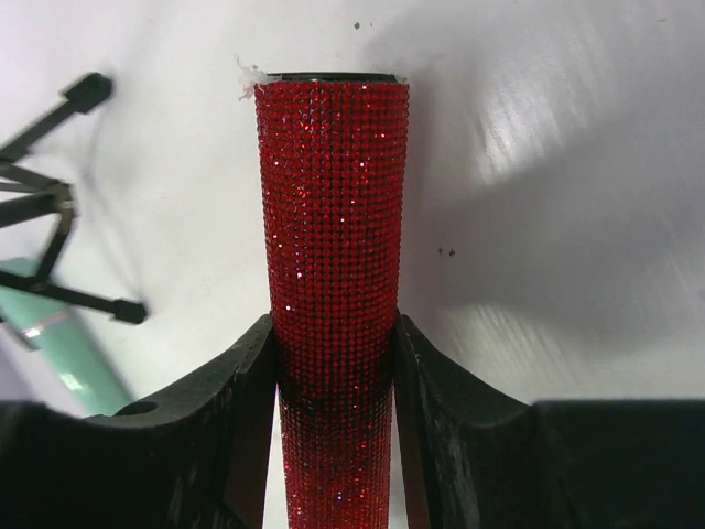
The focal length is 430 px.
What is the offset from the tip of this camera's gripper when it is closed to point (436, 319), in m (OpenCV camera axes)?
(0.036, 0.000, 0.012)

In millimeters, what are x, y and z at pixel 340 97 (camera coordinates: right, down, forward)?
(-3, -38, 96)

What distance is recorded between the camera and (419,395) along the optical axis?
8.0cm

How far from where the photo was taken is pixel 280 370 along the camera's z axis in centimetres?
12.4

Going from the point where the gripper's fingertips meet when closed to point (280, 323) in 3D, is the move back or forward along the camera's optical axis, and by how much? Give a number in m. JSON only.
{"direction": "back", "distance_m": 0.026}

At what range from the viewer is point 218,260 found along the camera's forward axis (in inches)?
9.00

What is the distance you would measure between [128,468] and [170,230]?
0.707 ft

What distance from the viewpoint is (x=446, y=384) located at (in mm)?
85

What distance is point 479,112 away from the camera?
123mm

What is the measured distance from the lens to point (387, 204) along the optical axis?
11.0cm

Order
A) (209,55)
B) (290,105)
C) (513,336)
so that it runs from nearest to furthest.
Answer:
(290,105)
(513,336)
(209,55)

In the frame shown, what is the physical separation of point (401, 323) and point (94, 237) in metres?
0.273

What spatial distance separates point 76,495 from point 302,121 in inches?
3.20

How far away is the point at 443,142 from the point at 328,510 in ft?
0.408

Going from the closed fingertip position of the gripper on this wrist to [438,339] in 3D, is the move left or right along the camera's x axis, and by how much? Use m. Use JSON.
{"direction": "right", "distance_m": 0.038}

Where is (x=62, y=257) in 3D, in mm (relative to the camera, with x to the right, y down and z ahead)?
(-248, -8, 361)

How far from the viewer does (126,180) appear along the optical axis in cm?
25.1

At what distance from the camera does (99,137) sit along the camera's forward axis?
24.9 centimetres

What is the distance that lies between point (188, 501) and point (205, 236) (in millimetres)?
181

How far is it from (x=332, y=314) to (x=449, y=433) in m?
0.068

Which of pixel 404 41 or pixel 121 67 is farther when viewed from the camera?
pixel 121 67

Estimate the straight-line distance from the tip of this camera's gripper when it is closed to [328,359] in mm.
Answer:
31

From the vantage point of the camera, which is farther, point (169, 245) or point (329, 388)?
point (169, 245)

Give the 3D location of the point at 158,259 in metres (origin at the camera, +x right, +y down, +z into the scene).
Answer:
(-0.122, -0.005, 0.266)

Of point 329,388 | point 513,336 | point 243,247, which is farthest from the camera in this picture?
point 243,247

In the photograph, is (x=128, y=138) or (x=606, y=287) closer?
(x=606, y=287)

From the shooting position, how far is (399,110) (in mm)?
106
